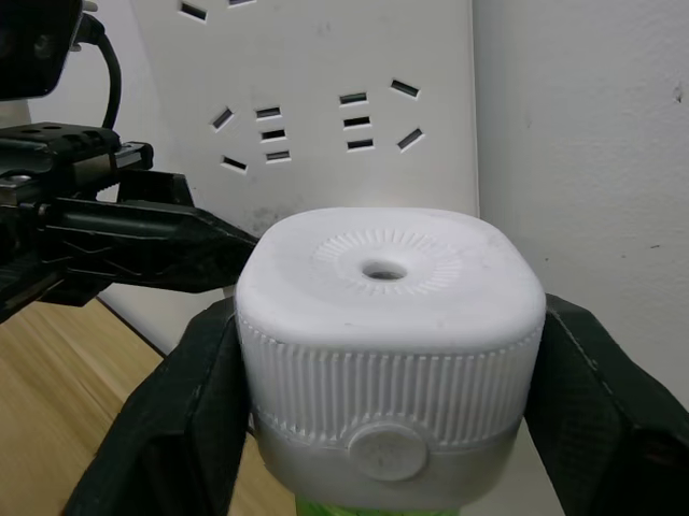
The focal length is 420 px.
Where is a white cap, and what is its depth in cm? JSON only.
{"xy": [391, 321], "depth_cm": 6.5}
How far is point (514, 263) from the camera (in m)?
0.083
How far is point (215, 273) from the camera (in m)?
0.127
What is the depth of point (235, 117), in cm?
11.1
